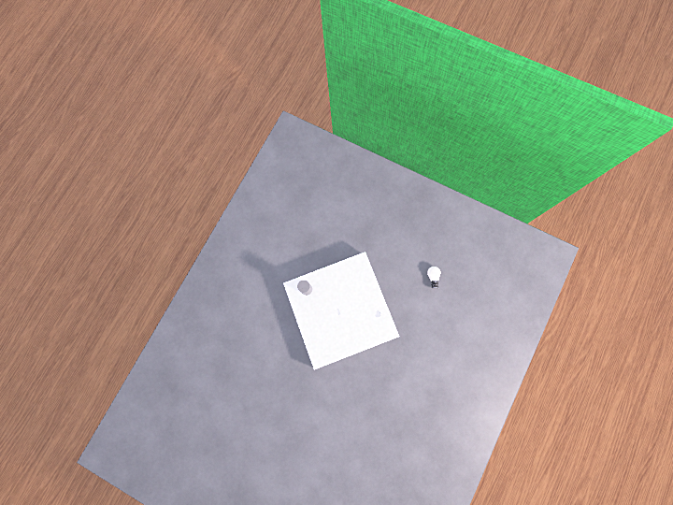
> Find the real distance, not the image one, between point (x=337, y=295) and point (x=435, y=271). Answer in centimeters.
18.4 cm
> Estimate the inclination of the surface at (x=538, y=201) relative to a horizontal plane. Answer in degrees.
90 degrees
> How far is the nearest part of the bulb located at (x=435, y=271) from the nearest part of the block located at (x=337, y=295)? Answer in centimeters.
9.1 cm
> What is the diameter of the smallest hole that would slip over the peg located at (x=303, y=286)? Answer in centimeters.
2.2 cm
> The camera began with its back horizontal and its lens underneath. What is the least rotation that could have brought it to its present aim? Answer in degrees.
12 degrees
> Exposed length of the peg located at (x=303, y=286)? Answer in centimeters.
4.8 cm
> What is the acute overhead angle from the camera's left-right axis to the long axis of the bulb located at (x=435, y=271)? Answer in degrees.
89 degrees
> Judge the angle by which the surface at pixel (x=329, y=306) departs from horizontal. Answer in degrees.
0 degrees
